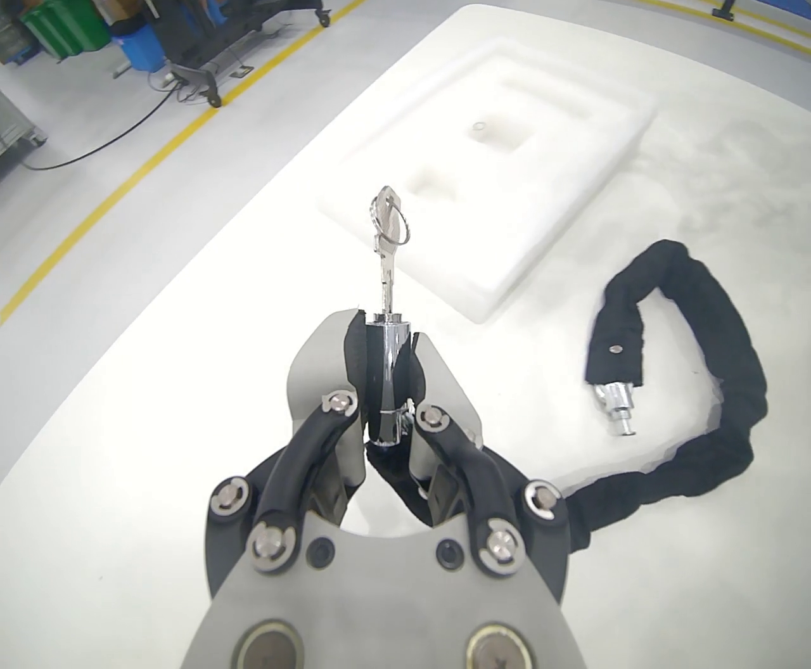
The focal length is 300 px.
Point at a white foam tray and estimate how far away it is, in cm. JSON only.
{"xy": [507, 145], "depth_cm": 27.8}
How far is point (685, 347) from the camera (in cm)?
21.8
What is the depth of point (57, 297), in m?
1.162
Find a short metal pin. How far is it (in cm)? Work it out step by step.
Position in the image: (618, 409)
Edge pixels: (612, 383), (614, 429)
Apparent size = √((614 - 612)² + (429 - 383)²) = 46 px
True size ≈ 3.1 cm
Distance = focal length · true size / apparent size = 300 · 3.1 / 46 = 20.2 cm
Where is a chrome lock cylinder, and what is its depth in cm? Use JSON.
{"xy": [386, 356], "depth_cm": 11.1}
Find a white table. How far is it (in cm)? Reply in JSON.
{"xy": [159, 379], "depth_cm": 24.3}
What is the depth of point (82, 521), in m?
0.204
